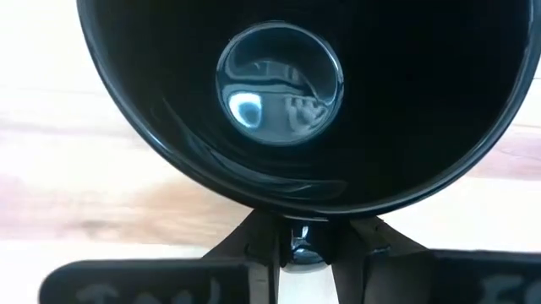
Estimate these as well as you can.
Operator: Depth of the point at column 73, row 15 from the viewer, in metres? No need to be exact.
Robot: 0.14 metres
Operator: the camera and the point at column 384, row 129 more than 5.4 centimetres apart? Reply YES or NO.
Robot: YES
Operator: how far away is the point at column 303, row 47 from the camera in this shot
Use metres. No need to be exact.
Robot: 0.15 metres
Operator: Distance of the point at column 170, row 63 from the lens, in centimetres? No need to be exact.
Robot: 11 centimetres
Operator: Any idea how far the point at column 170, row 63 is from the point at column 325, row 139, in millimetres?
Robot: 84 millimetres
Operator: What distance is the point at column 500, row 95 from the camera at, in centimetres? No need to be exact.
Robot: 9 centimetres
